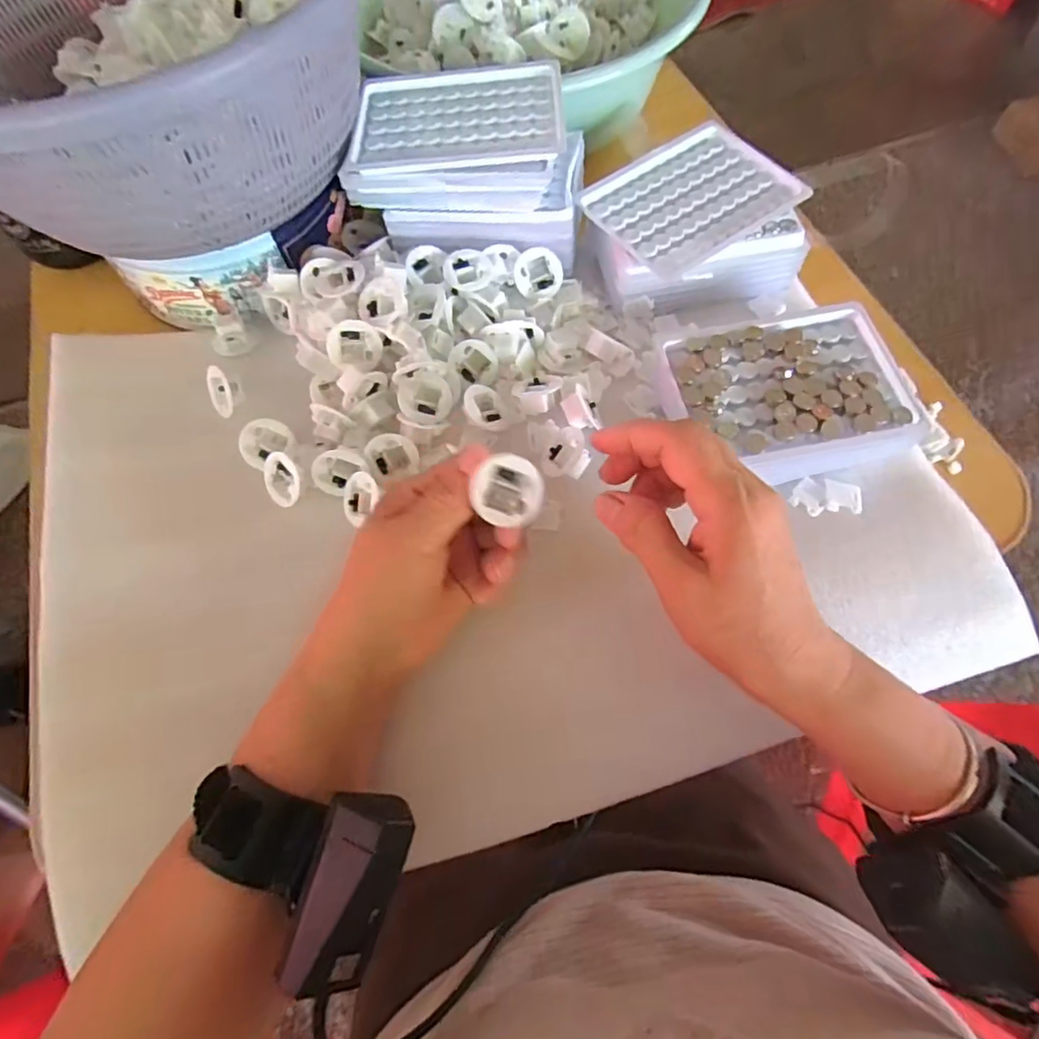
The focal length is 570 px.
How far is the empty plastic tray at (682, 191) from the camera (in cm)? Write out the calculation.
Edges: (580, 207), (811, 191)
Actual span ≈ 15.6 cm
Apparent span = √((811 - 580)² + (207 - 191)²) = 232 px
Distance from the camera = focal length × actual span / apparent span = 570 × 15.6 / 232 = 38.3 cm
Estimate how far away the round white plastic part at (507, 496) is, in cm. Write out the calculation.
Edges: (468, 490), (545, 490)
Actual span ≈ 3.7 cm
Apparent span = 545 - 468 = 77 px
Distance from the camera = focal length × actual span / apparent span = 570 × 3.7 / 77 = 27.4 cm
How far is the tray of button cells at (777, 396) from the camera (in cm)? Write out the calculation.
Edges: (670, 416), (894, 360)
Actual span ≈ 13.3 cm
Apparent span = √((894 - 670)² + (416 - 360)²) = 231 px
Distance from the camera = focal length × actual span / apparent span = 570 × 13.3 / 231 = 32.8 cm
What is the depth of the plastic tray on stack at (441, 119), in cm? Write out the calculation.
Edges: (354, 131), (562, 112)
Actual span ≈ 13.2 cm
Apparent span = √((562 - 354)² + (131 - 112)²) = 209 px
Distance from the camera = focal length × actual span / apparent span = 570 × 13.2 / 209 = 36.0 cm
